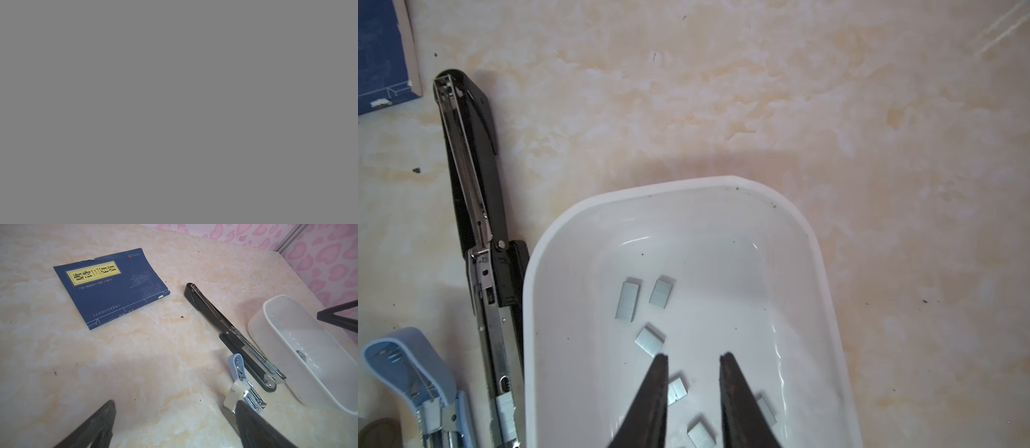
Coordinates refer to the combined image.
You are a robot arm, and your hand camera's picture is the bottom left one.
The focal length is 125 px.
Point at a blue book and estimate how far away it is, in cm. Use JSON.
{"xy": [110, 288], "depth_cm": 25.3}
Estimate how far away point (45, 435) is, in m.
0.151
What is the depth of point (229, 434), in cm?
20.7
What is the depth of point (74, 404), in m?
0.171
